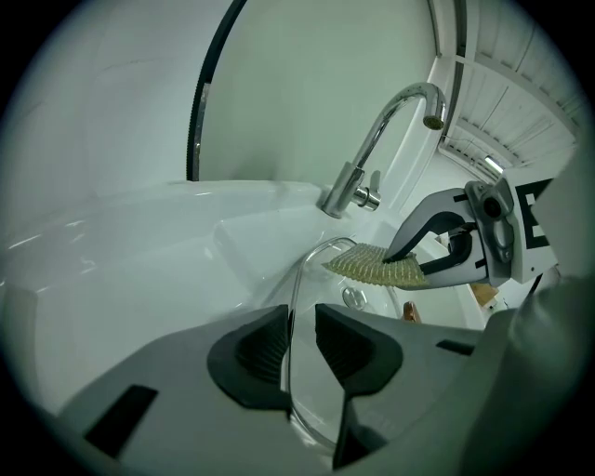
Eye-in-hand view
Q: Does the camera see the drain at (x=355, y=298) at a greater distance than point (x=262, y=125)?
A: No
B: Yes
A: B: Yes
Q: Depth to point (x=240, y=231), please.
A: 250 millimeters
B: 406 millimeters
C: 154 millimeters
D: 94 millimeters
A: C: 154 millimeters
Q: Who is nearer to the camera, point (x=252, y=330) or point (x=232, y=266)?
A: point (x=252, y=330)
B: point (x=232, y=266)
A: A: point (x=252, y=330)
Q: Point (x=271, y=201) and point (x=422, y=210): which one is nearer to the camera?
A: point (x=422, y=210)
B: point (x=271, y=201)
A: A: point (x=422, y=210)
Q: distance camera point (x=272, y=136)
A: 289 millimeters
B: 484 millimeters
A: A: 289 millimeters
